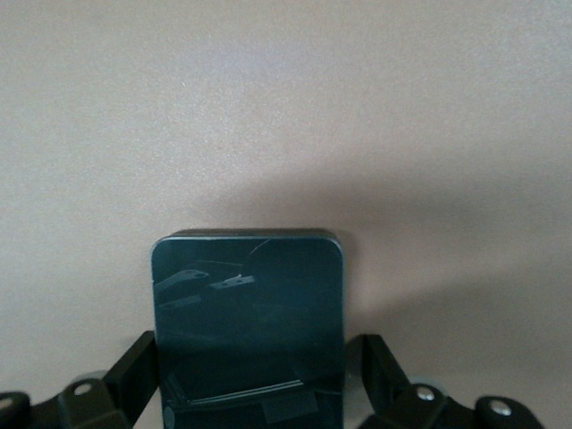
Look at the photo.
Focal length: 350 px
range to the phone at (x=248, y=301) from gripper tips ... 0.043 m
